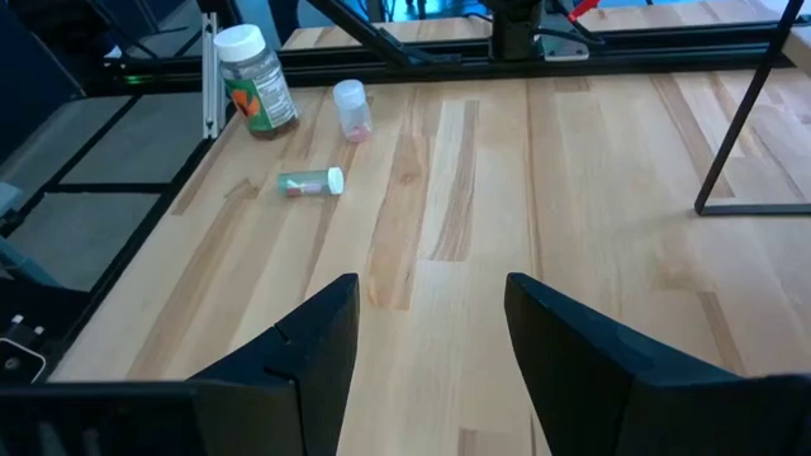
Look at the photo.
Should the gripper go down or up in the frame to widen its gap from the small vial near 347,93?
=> down
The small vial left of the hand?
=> yep
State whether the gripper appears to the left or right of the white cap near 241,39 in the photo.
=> right
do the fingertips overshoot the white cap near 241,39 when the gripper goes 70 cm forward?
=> yep
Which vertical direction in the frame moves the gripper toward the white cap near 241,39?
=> up
